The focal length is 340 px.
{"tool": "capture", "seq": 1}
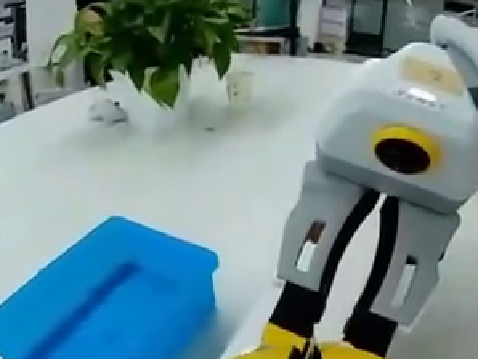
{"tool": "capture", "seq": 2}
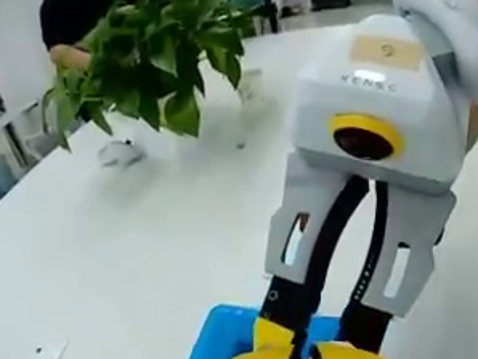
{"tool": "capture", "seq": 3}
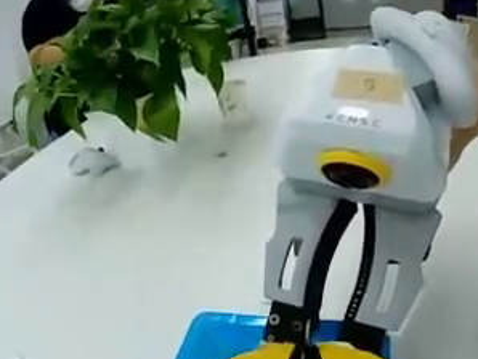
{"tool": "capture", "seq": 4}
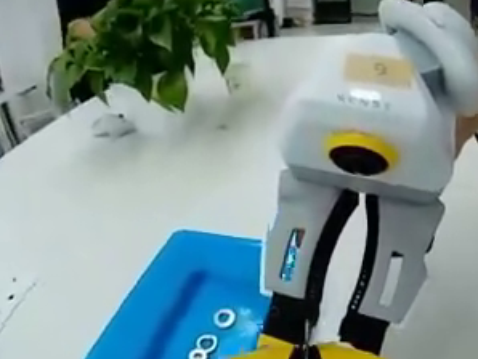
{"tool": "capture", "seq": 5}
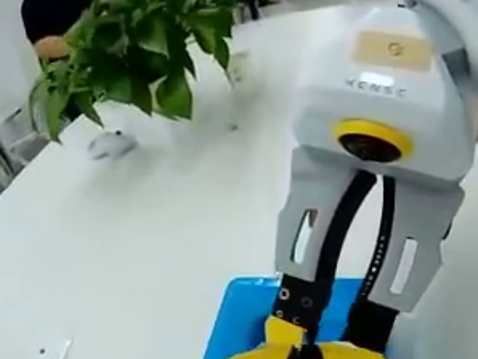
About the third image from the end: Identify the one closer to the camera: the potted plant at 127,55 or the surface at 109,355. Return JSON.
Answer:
{"estimate": "surface at 109,355"}
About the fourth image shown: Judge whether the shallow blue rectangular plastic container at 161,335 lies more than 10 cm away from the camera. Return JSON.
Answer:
{"estimate": true}
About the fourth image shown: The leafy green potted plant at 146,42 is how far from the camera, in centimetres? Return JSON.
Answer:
{"estimate_cm": 54.0}
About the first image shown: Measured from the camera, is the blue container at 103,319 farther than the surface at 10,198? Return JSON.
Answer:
{"estimate": false}
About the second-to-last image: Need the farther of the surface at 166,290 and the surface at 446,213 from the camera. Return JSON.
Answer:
{"estimate": "surface at 446,213"}
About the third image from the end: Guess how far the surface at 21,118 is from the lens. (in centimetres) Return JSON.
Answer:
{"estimate_cm": 45.6}
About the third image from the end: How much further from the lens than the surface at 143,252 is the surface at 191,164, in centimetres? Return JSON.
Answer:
{"estimate_cm": 19.5}
